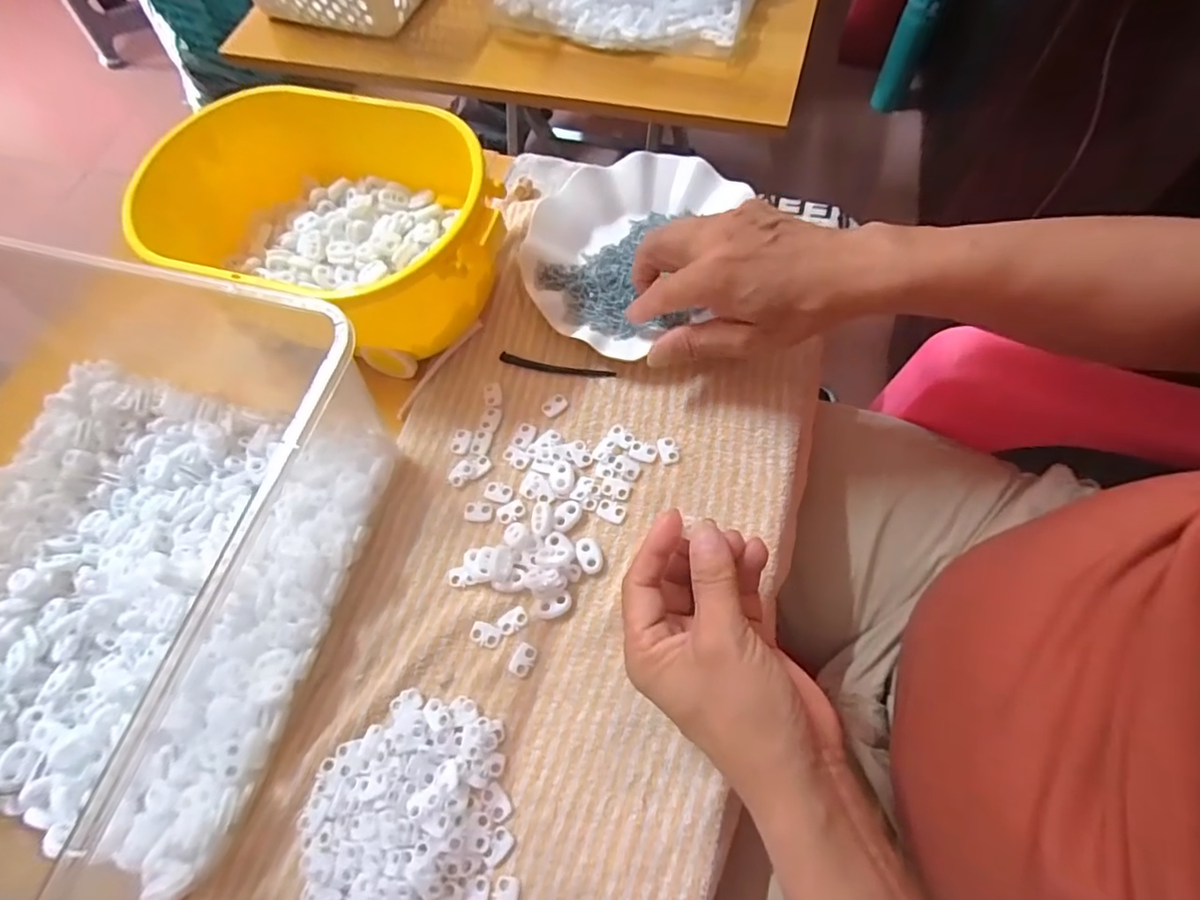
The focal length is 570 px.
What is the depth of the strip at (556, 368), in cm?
41.7
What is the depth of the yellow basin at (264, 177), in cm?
41.4
